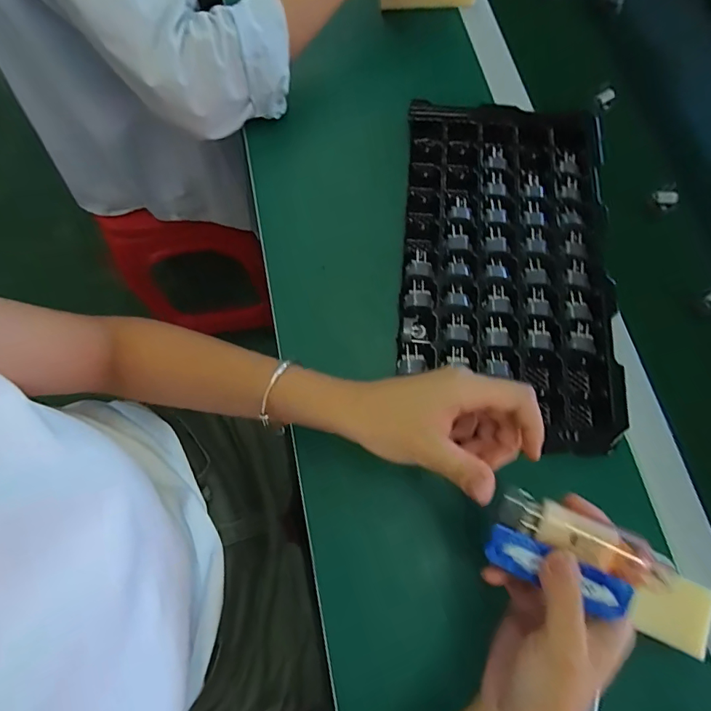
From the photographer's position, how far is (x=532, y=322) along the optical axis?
41.2cm

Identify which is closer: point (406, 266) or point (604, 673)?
point (604, 673)

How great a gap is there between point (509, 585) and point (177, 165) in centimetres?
68.6

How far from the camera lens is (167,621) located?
26.9cm

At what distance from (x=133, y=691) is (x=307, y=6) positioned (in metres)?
0.594

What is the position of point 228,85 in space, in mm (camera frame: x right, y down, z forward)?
(-128, -273, 446)

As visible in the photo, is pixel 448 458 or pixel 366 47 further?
pixel 366 47

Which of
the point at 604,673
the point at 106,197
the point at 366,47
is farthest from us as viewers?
the point at 106,197

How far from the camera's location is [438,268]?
0.431 m

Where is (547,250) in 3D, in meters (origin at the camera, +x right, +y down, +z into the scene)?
(0.189, -0.104, 0.435)

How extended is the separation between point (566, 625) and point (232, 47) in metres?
0.533

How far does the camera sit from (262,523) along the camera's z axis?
19.50 inches

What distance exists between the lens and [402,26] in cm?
56.6

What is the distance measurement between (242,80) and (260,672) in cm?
62.4

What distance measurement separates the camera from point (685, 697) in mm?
391

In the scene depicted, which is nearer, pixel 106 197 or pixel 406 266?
pixel 406 266

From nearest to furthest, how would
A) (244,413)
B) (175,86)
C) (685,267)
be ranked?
(244,413) → (175,86) → (685,267)

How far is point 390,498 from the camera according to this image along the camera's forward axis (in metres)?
0.478

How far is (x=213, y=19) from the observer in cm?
41.9

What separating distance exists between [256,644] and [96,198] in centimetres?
69.6

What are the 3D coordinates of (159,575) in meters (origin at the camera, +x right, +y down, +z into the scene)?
(-0.121, 0.136, 0.272)

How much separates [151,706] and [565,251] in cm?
47.1

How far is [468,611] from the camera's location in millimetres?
388
